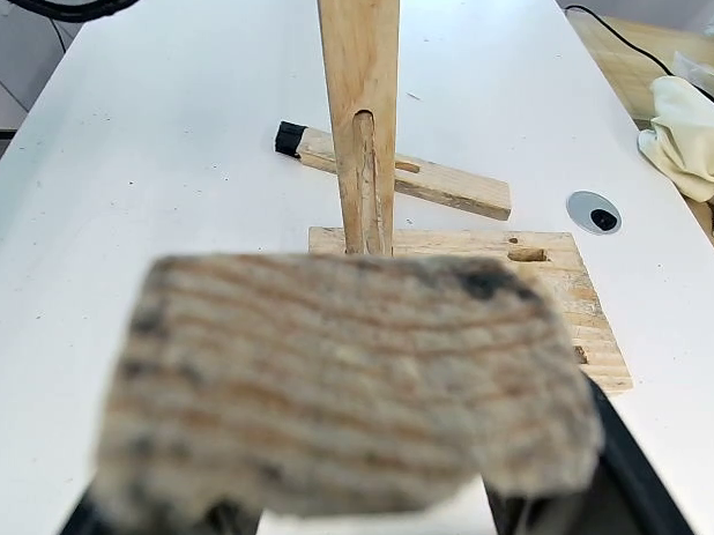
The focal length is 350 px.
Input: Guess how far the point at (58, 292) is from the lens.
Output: 263 mm
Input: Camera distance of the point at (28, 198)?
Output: 303 mm
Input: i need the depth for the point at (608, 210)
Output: 337 mm
